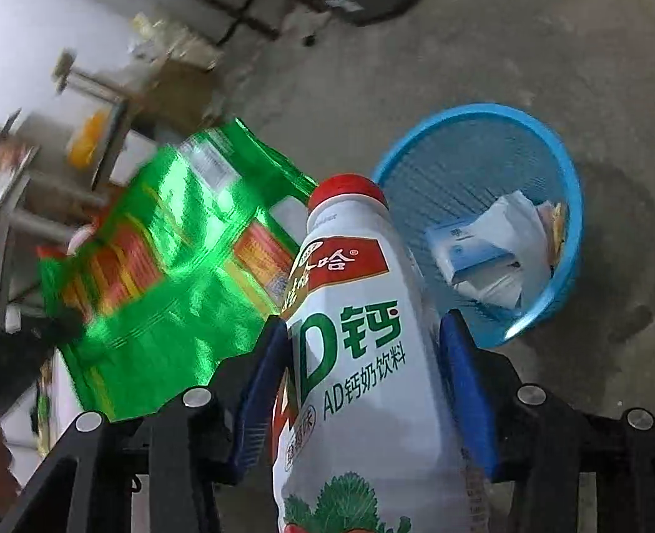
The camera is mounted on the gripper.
range to the spot at pixel (336, 501): 74 millimeters.
the spot at pixel (527, 312) depth: 274 millimeters.
depth to the spot at pixel (176, 439): 67 millimeters.
depth of the spot at pixel (383, 171): 424 millimeters.
camera range to the spot at pixel (355, 382): 92 millimeters.
